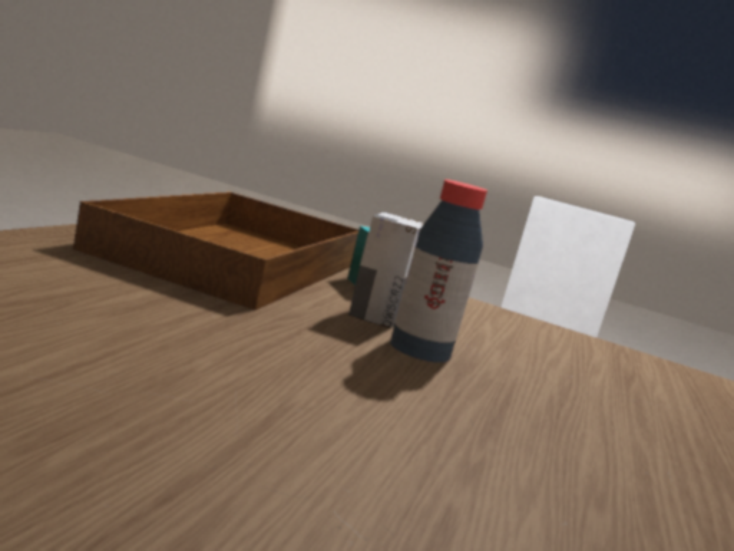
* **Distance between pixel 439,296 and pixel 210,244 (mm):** 166
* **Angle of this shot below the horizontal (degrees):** 13
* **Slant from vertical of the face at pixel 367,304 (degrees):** 0
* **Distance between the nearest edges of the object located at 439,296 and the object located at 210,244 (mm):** 93
